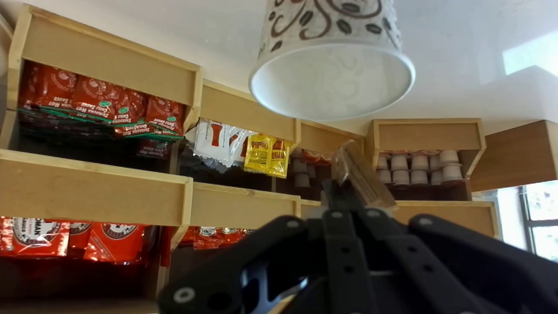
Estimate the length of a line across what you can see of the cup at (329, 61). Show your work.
Real size ≈ 7.5 cm
Endpoints: (256, 61), (410, 61)
Size in pixels = 410 − 256 = 154 px
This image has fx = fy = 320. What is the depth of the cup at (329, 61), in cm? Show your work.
Depth = focal length × real size / size in pixels = 320 × 7.5 / 154 = 15.6 cm
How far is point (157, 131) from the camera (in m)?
0.352
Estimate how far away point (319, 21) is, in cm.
14.6
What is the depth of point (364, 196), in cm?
15.0
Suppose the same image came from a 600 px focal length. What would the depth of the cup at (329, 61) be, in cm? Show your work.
Depth = focal length × real size / size in pixels = 600 × 7.5 / 154 = 29.2 cm
